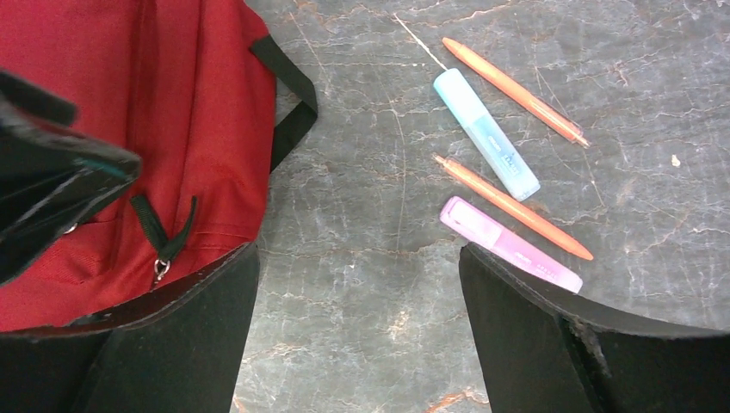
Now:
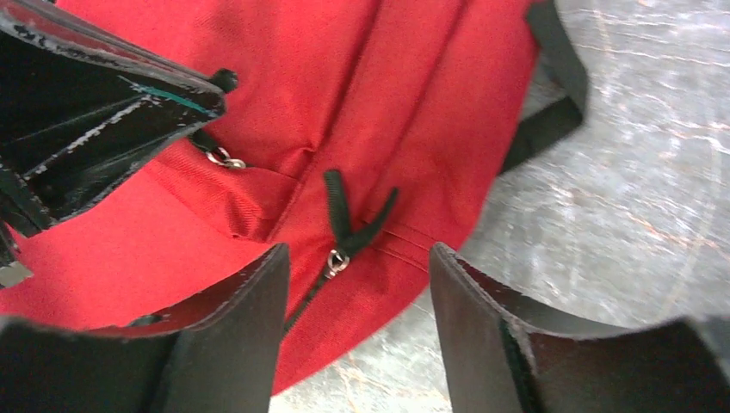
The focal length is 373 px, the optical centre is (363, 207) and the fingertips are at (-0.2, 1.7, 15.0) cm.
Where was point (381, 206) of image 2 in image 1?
[187, 216]
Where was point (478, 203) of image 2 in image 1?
[259, 190]
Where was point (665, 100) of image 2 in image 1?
[361, 91]
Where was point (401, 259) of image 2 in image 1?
[216, 248]
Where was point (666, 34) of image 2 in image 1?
[350, 49]
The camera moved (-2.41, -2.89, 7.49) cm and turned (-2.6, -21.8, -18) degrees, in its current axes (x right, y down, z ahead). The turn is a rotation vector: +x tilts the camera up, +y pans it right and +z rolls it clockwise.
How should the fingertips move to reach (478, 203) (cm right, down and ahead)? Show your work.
Match in image 1: (259, 190)
Lens distortion: small
Corrected for the turn = (259, 190) rotated by (2.6, 21.8, 18) degrees = (414, 165)
Parallax in x = 414 - 478 = -64 px
Pixels from centre = 414 - 363 = 51 px
Depth = (focal length · move right - pixels from centre · move ahead) / parallax = (373 · (-2.41) - 51 · 7.49) / (-64) = (-898.93 - 381.99) / (-64) = -1280.92 / (-64) = 20.0 cm
Right of the camera = (x - centre x) · depth / focal length = (478 - 363) · 20.0 / 373 = 6.2 cm
Down from the camera = (y - centre y) · depth / focal length = (203 - 207) · 20.0 / 373 = -0.2 cm
Offset = (right, down, depth) - fingertips = (6.2, -0.2, 20.0) - (-0.2, 1.7, 15.0) = (6.4, -1.9, 5.0) cm
Would the fingertips close on that exact spot? no
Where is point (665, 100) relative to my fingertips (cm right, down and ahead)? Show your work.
Match in image 1: (361, 91)
Lens distortion: small
Corrected for the turn = (361, 91) rotated by (2.6, 21.8, 18) degrees = (553, 90)
Parallax in x = 553 - 665 = -112 px
Pixels from centre = 553 - 363 = 190 px
Depth = (focal length · move right - pixels from centre · move ahead) / parallax = (373 · (-2.41) - 190 · 7.49) / (-112) = (-898.93 - 1423.1) / (-112) = -2322.03 / (-112) = 20.7 cm
Right of the camera ≈ 17.0 cm
Down from the camera ≈ -6.0 cm
Offset = (right, down, depth) - fingertips = (17.0, -6.0, 20.7) - (-0.2, 1.7, 15.0) = (17.2, -7.7, 5.7) cm
Would the fingertips close on that exact spot? no
